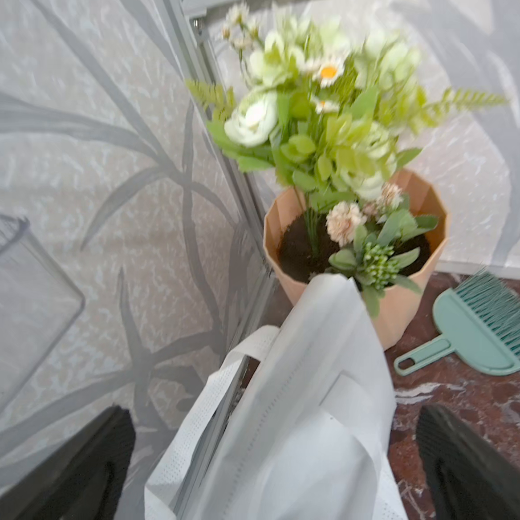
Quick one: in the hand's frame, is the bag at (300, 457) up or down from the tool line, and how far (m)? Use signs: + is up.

-0.10

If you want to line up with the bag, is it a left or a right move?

right

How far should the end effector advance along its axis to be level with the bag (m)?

0.05

